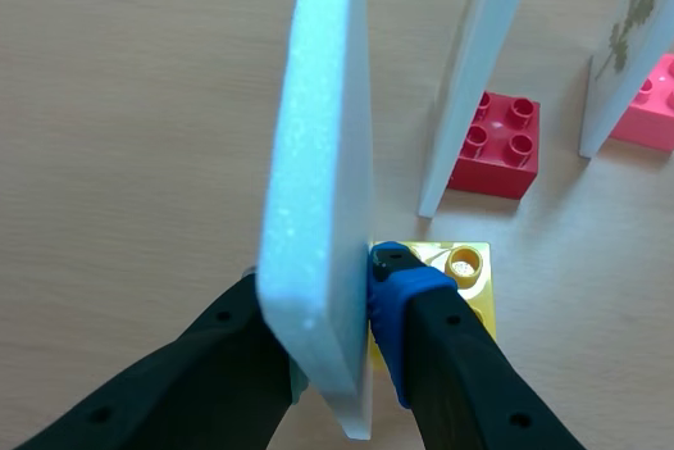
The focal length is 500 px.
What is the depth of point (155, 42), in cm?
22.2
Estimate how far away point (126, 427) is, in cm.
6.2
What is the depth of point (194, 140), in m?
0.20
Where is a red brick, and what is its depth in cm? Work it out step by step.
Position in the image: (499, 141)
Edges: (489, 196), (506, 94)
Apparent size = √((506 − 489)² + (196 − 94)²) = 103 px
True size ≈ 3.8 cm
Depth = focal length × true size ÷ apparent size = 500 × 3.8 ÷ 103 = 18.4 cm
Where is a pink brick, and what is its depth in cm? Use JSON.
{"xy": [661, 103], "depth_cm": 19.1}
